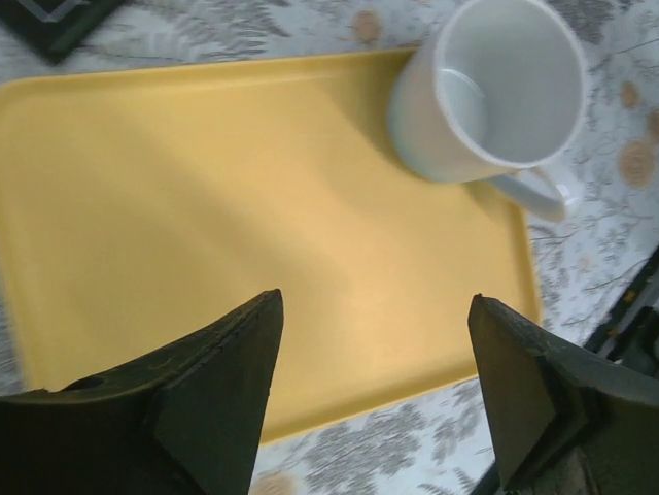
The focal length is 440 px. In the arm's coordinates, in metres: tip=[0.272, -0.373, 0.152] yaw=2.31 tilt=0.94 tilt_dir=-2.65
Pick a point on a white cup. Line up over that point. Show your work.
White cup: at (488, 98)
Where the gripper would land: (311, 288)
Offset right in the image ≈ 0.120 m
Offset up in the image ≈ 0.130 m
Image right, in the arm's axes = (cos(yaw), sin(yaw)) = (cos(2.31), sin(2.31)) = (-0.674, 0.739)
Image up, in the arm's axes = (-sin(yaw), cos(yaw)) = (-0.739, -0.674)
Move = offset right * image right + offset up * image up = 0.120 * (-0.674, 0.739) + 0.130 * (-0.739, -0.674) = (-0.177, 0.001) m
Target = tip + move = (0.272, -0.373) + (-0.177, 0.001) = (0.095, -0.372) m
Length of the move = sqrt((-0.177)^2 + 0.001^2) = 0.177 m
Lined up before the move (within 0.02 m)? 0.177 >= 0.02, so no
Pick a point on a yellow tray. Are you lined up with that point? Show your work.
Yellow tray: at (194, 186)
Where the gripper would land: (311, 288)
Offset right in the image ≈ -0.069 m
Offset up in the image ≈ 0.060 m
Image right, in the arm's axes = (cos(yaw), sin(yaw)) = (cos(2.31), sin(2.31)) = (-0.674, 0.739)
Image up, in the arm's axes = (-sin(yaw), cos(yaw)) = (-0.739, -0.674)
Move = offset right * image right + offset up * image up = -0.069 * (-0.674, 0.739) + 0.060 * (-0.739, -0.674) = (0.002, -0.091) m
Target = tip + move = (0.272, -0.373) + (0.002, -0.091) = (0.274, -0.464) m
Length of the move = sqrt(0.002^2 + (-0.091)^2) = 0.091 m
Lined up (within 0.02 m)? 0.091 >= 0.02, so no
